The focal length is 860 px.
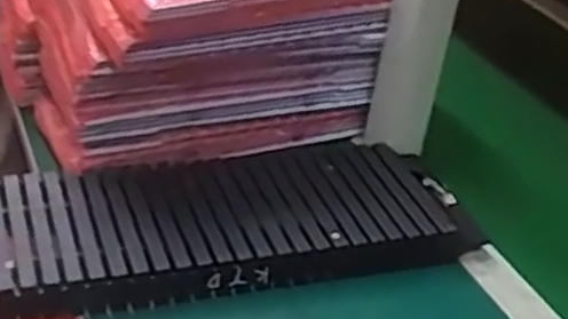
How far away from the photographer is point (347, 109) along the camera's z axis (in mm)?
837

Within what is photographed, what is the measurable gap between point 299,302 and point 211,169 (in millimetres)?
146

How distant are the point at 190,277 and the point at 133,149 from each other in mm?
172

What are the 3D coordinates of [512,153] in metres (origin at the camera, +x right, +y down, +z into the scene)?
(0.273, -0.007, 1.040)

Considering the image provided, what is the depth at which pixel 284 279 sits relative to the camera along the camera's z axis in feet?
2.13

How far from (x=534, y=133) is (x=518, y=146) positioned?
24 millimetres

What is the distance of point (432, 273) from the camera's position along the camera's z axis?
26.89 inches

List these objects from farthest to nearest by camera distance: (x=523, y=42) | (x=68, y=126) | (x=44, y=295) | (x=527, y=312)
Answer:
(x=523, y=42) > (x=68, y=126) > (x=527, y=312) > (x=44, y=295)

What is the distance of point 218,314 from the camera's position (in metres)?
0.61

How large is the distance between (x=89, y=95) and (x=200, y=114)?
0.10 m

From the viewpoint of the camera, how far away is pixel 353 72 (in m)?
0.81

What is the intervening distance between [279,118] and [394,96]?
10.8 centimetres

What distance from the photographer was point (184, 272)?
2.008 ft

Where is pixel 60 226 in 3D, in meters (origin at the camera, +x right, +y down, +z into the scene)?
(-0.177, 0.053, 0.676)

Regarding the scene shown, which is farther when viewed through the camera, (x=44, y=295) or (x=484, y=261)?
(x=484, y=261)

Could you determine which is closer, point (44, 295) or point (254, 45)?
point (44, 295)

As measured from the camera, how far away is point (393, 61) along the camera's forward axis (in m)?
0.80

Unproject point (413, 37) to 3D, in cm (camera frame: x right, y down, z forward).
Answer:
(11.6, -10.9, 77.5)

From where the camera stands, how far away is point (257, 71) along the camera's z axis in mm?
765

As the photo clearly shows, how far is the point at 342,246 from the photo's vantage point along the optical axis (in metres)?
0.65

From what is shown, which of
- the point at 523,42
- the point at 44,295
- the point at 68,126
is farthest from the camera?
the point at 523,42

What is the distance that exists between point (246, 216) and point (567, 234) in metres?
0.53
